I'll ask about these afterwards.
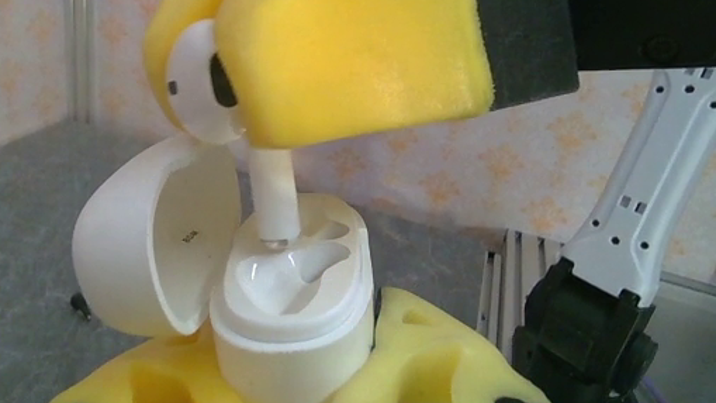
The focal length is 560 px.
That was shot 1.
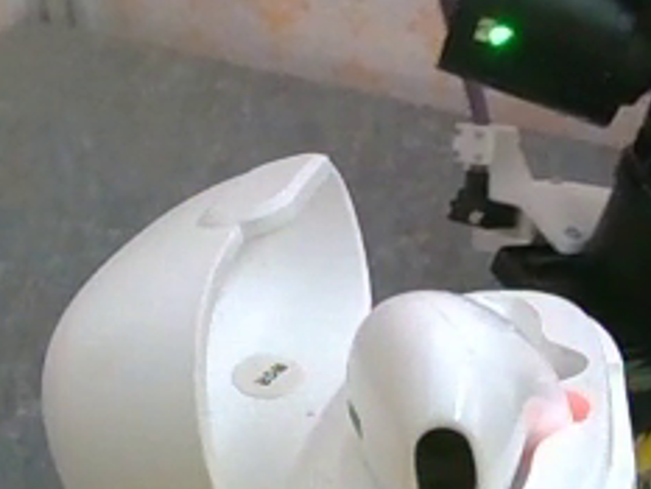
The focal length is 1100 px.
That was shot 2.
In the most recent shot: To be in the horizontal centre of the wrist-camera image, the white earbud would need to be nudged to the left.
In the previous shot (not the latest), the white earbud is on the left.
